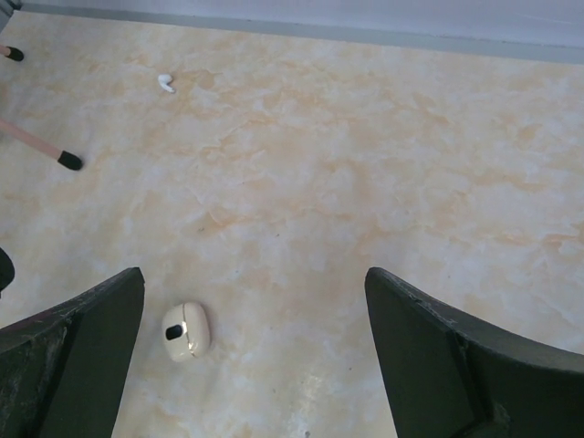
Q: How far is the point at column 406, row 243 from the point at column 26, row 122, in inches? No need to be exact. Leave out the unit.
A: 22
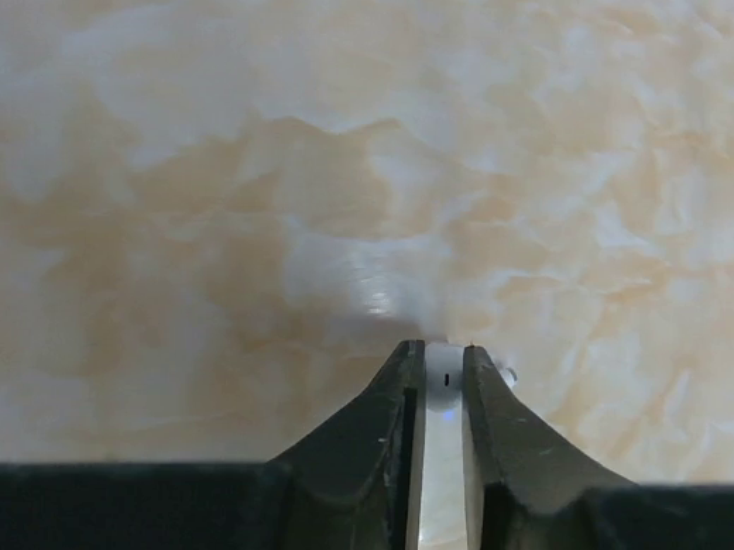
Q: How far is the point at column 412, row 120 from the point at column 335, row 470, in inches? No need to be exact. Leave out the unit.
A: 4
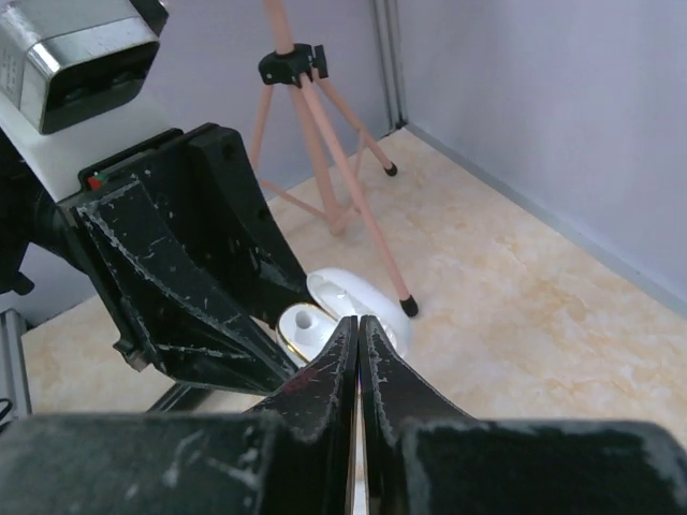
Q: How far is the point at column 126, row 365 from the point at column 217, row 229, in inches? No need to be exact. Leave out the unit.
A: 19
